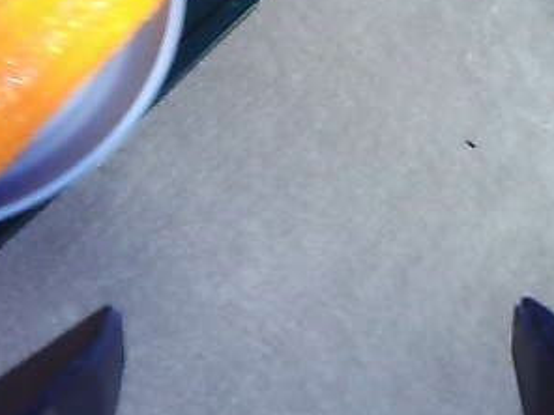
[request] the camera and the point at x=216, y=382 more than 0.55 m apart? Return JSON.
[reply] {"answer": false}
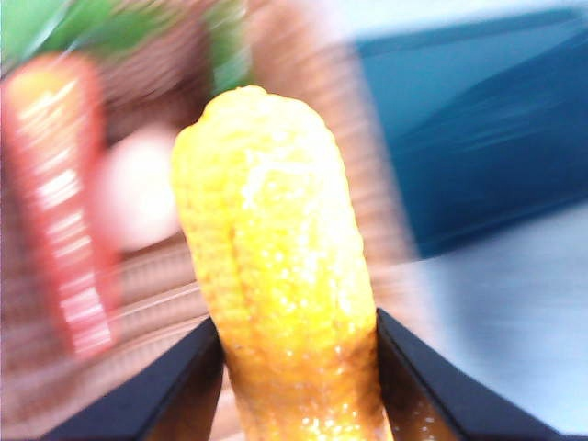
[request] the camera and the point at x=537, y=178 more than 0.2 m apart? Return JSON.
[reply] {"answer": true}
